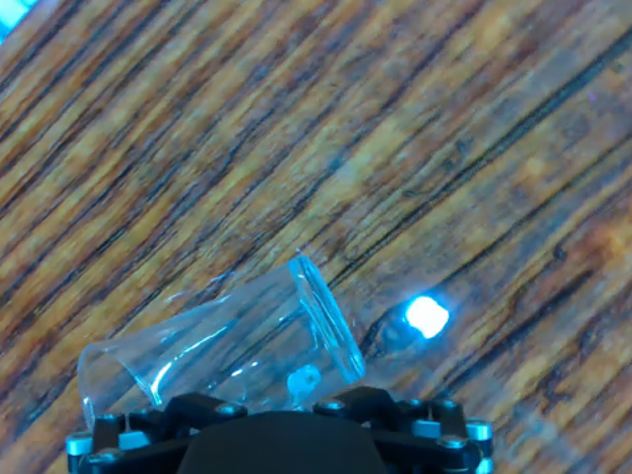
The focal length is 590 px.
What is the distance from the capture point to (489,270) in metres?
0.356

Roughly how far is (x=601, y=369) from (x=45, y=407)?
1.122 ft

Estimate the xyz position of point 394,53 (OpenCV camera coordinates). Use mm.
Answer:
(43, -102, 337)

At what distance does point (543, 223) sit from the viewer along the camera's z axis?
13.87 inches

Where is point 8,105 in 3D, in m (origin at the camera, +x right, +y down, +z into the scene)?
(-0.178, -0.076, 0.339)

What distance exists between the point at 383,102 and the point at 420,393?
0.176 m

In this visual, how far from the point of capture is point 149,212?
0.348 m

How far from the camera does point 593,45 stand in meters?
0.338

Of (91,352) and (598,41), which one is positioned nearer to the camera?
(598,41)

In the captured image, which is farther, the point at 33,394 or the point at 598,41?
the point at 33,394

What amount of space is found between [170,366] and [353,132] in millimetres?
180

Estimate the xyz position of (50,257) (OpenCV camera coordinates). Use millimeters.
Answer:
(-160, 12, 352)

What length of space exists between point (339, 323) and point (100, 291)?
157 mm

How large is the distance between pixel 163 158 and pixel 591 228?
251mm

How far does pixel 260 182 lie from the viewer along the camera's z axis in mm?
347

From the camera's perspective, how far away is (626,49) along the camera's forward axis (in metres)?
0.338

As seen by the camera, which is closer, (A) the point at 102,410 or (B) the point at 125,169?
(B) the point at 125,169

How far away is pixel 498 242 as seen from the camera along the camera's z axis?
13.93 inches

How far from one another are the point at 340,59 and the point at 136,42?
116mm

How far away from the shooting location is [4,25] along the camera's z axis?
33.2cm

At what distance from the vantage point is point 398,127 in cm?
34.3
